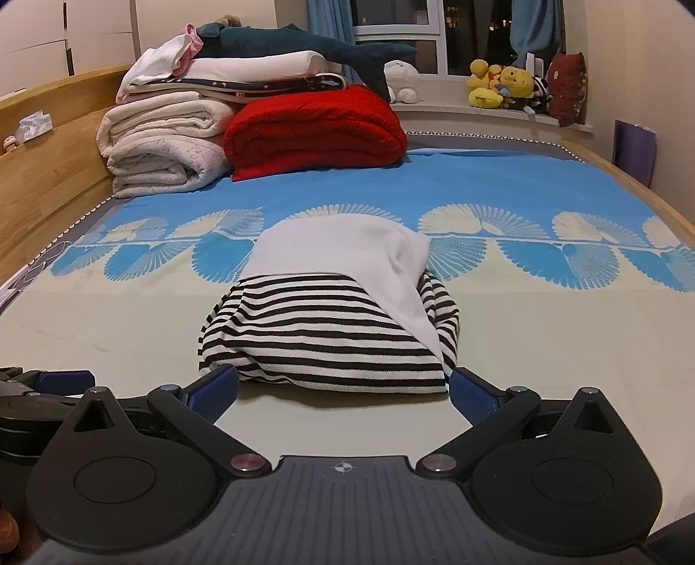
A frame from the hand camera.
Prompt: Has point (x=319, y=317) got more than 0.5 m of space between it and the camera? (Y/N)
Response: N

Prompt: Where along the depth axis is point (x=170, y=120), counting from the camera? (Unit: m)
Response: Approximately 0.962 m

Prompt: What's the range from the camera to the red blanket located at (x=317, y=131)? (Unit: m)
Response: Approximately 0.913 m

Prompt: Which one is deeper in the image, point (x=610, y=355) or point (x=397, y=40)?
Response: Point (x=397, y=40)

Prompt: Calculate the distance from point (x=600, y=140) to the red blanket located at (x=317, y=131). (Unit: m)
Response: Approximately 1.337 m

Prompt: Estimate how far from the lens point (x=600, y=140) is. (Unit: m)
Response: Approximately 1.068 m

